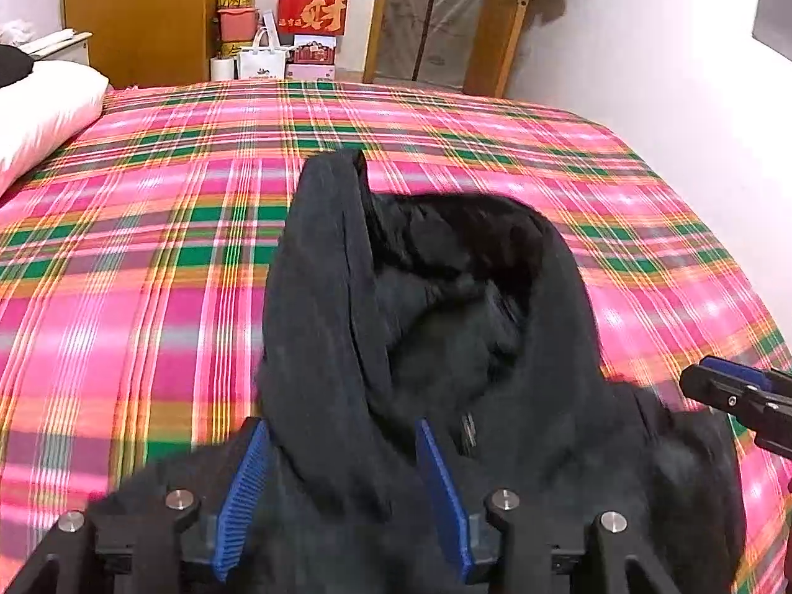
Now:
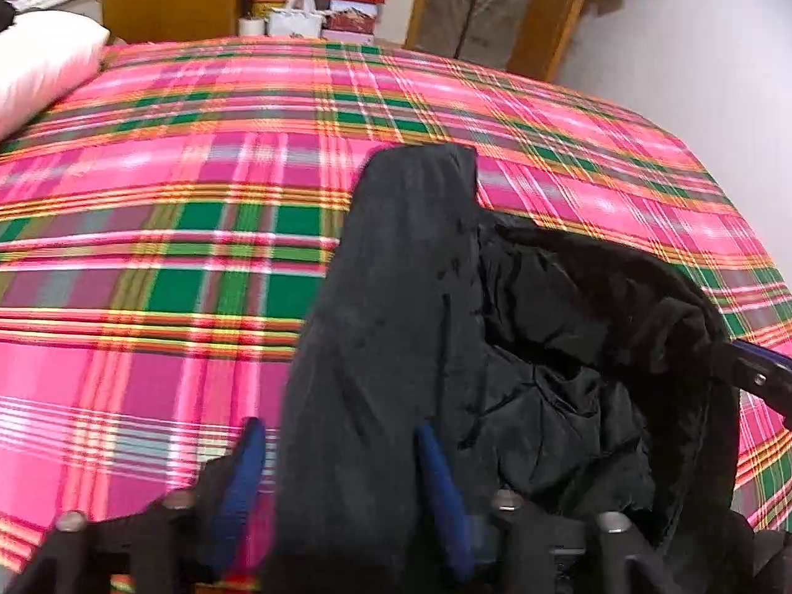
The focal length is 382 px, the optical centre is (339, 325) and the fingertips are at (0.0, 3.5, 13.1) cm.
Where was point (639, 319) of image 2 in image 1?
[490, 233]
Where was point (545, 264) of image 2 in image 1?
[425, 214]
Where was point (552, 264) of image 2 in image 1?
[430, 212]
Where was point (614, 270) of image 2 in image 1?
[469, 206]
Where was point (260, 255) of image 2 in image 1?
[248, 235]
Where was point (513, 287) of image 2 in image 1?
[407, 234]
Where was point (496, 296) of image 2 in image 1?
[396, 238]
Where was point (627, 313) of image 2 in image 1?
[482, 231]
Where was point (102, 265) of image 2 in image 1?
[139, 248]
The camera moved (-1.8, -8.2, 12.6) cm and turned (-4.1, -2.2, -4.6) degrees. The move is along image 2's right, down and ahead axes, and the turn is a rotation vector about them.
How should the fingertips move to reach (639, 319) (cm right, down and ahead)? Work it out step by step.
In image 1: (490, 233)
Lens distortion: too large to triangulate
Depth ≈ 15.3 cm
Right of the camera ≈ 15.6 cm
Down from the camera ≈ -0.3 cm
Offset = (right, down, depth) − fingertips = (15.6, -0.3, 15.3) − (0.0, 3.5, 13.1) = (15.6, -3.8, 2.2) cm
Between the fingers? no
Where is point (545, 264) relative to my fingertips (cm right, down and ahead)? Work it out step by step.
In image 1: (425, 214)
Lens distortion: too large to triangulate
Depth ≈ 19.1 cm
Right of the camera ≈ 11.7 cm
Down from the camera ≈ -3.5 cm
Offset = (right, down, depth) − fingertips = (11.7, -3.5, 19.1) − (0.0, 3.5, 13.1) = (11.7, -7.0, 6.0) cm
Between the fingers? no
